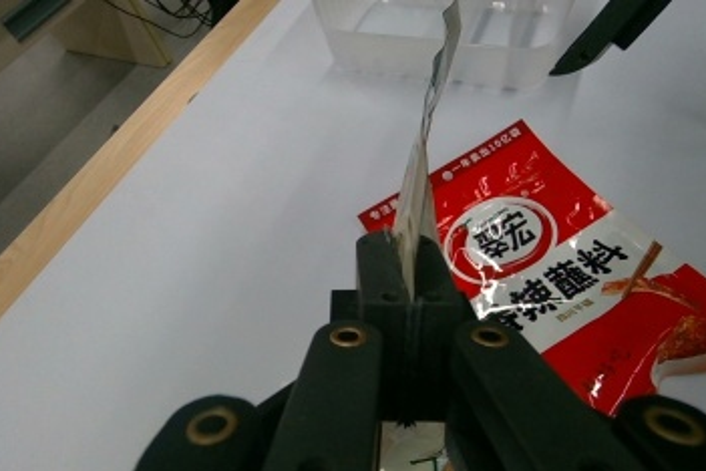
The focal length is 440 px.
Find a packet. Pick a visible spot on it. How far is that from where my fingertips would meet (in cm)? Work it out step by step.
Where the fingertips would meet: at (385, 270), depth ≈ 11.4 cm
Packet: at (628, 321), depth ≈ 25.6 cm
Ahead = object depth - fingertip depth = 25.6 - 11.4 = 14.2 cm
Right of the fingertips ≈ 15.5 cm
Down from the fingertips ≈ 3.9 cm
Total distance = sqrt(ahead^2 + right^2 + down^2) = sqrt(14.2^2 + 15.5^2 + 3.9^2) = 21.4 cm
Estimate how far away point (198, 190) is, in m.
0.404
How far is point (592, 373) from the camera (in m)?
0.245
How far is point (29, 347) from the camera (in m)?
0.346
